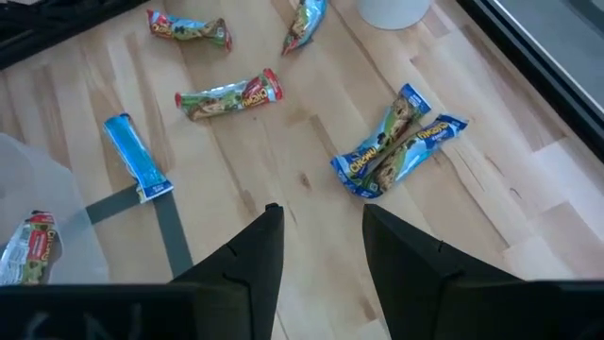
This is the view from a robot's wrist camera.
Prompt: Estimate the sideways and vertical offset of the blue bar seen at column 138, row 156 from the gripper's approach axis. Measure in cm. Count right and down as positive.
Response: -19.8, 5.6

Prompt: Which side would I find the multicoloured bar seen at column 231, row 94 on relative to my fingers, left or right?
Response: left

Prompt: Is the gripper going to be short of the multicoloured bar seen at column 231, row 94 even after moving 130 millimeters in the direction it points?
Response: yes

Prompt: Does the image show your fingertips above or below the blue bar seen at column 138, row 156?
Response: below

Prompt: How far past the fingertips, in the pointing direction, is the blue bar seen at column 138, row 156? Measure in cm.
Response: 24.3

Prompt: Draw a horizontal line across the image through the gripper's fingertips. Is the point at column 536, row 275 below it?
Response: yes

